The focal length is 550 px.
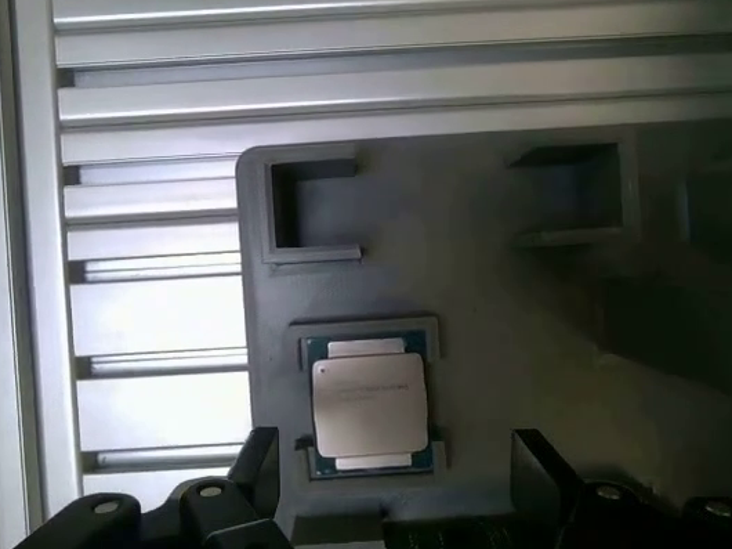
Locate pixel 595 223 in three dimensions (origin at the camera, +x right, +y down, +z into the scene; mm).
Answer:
(84, -19, 199)

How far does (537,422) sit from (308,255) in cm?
11.5

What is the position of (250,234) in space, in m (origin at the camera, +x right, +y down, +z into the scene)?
(-0.045, -0.016, 0.211)

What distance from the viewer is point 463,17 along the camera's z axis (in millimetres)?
218

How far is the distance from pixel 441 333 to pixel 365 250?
0.044m

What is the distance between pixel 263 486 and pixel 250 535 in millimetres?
33

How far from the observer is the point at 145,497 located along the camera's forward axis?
8.63 inches

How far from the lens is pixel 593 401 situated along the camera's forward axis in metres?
0.217

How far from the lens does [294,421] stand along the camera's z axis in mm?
209

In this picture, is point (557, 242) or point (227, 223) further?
point (227, 223)

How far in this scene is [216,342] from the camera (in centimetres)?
21.8

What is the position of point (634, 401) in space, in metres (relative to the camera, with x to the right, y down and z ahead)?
(0.107, 0.051, 0.217)

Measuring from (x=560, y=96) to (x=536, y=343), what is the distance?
10.0cm

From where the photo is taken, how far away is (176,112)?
0.216 meters

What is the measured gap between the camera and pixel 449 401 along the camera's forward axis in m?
0.215

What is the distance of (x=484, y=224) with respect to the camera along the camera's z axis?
0.702 ft

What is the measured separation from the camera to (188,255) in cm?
21.8

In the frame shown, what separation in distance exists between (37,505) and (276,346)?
12.0 centimetres

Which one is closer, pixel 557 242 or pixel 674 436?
pixel 557 242

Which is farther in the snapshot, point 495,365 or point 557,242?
point 495,365

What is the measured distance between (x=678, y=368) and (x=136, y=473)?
7.98 inches
